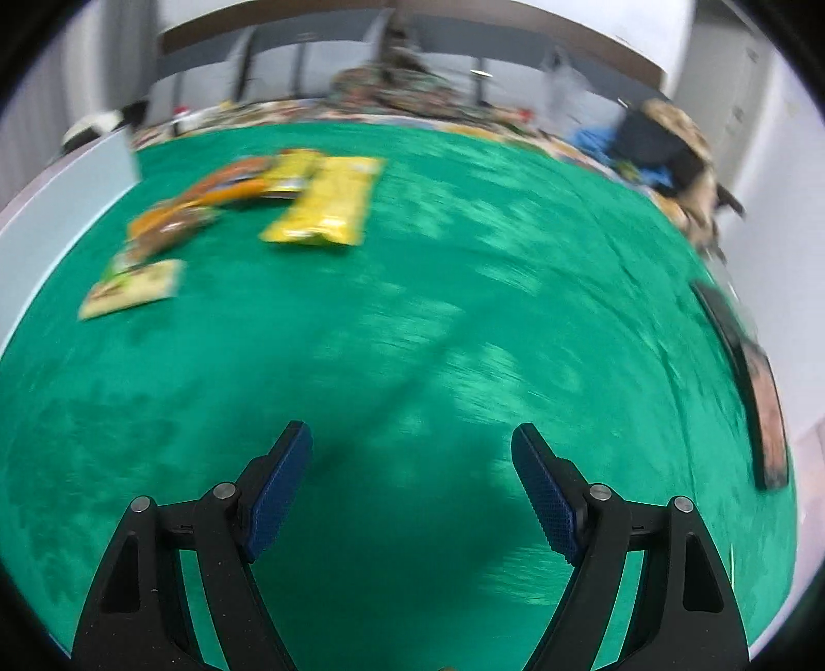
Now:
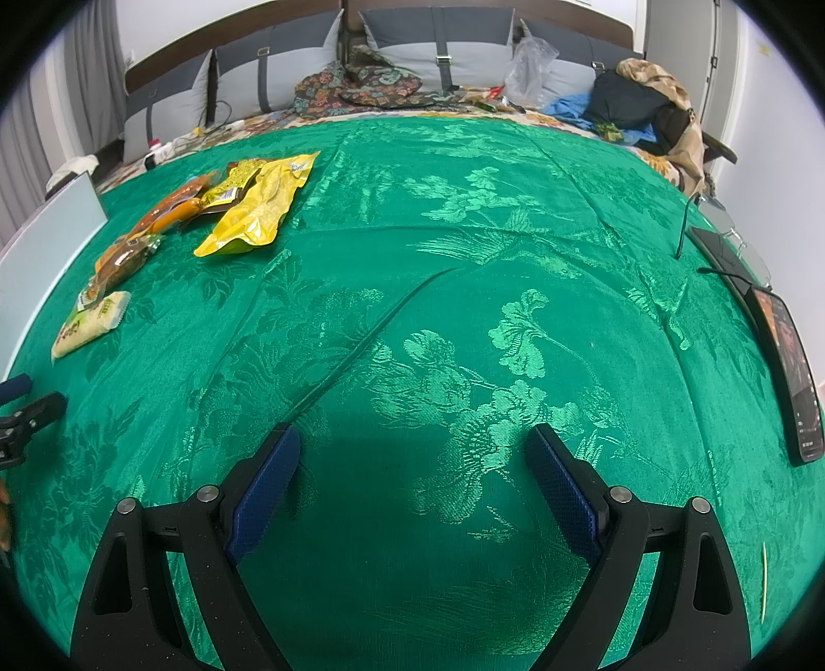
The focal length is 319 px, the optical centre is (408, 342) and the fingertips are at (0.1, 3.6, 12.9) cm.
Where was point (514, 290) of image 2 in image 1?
[555, 320]
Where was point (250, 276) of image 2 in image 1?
[324, 271]
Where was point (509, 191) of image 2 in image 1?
[548, 228]
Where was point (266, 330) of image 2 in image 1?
[331, 326]
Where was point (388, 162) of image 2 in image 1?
[443, 181]
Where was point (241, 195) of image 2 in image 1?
[307, 186]
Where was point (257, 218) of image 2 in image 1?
[334, 215]
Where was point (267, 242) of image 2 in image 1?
[348, 243]
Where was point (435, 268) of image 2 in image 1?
[493, 292]
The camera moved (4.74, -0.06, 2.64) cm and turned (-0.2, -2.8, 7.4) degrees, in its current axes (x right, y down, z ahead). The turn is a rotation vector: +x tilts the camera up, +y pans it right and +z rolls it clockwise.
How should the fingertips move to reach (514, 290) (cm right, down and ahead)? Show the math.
In image 1: (555, 320)
Lens distortion: too large to triangulate
Depth ≈ 16.3 cm
Right of the camera ≈ 5.7 cm
Down from the camera ≈ -2.8 cm
Offset = (right, down, depth) - fingertips = (5.7, -2.8, 16.3) - (0.1, 3.6, 12.9) = (5.6, -6.4, 3.4) cm
Between the fingers? no
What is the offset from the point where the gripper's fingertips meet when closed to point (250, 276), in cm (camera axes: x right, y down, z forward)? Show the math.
In image 1: (324, 271)
Lens distortion: too large to triangulate
Depth ≈ 17.7 cm
Right of the camera ≈ -9.7 cm
Down from the camera ≈ -4.1 cm
Offset = (right, down, depth) - fingertips = (-9.7, -4.1, 17.7) - (0.1, 3.6, 12.9) = (-9.8, -7.7, 4.8) cm
Between the fingers? no
